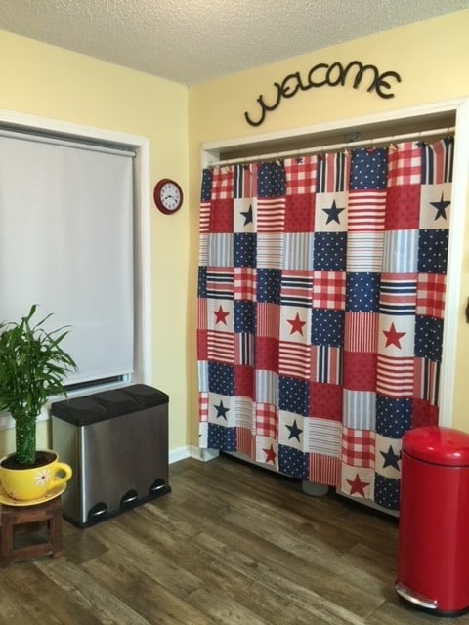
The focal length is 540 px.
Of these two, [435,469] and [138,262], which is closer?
[435,469]

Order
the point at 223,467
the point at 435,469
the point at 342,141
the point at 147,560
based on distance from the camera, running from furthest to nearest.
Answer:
1. the point at 223,467
2. the point at 342,141
3. the point at 147,560
4. the point at 435,469

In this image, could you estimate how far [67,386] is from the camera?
313 cm

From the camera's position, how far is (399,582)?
2199 mm

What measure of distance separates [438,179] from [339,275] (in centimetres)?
67

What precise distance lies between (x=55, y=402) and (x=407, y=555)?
75.6 inches

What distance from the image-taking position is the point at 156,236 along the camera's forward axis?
338 cm

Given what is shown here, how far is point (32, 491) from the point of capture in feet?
8.02

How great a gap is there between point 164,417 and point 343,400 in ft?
3.36

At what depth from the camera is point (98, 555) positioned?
2.53m

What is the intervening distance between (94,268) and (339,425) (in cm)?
164

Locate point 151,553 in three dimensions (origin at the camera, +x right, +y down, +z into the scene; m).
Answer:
(-0.39, 1.14, 2.55)

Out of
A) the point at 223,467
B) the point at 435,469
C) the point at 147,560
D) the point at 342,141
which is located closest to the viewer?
the point at 435,469

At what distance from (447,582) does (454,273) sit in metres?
1.27

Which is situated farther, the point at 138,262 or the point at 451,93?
the point at 138,262

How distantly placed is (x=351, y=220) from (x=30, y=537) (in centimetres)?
222

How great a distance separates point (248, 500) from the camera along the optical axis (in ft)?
10.1

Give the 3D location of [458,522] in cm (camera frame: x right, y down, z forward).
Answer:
(85, 80, 204)

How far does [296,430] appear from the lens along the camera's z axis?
3092 mm

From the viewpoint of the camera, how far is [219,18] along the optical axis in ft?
7.95

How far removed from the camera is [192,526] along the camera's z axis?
110 inches

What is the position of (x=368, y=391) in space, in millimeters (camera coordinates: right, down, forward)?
(691, 405, 2768)
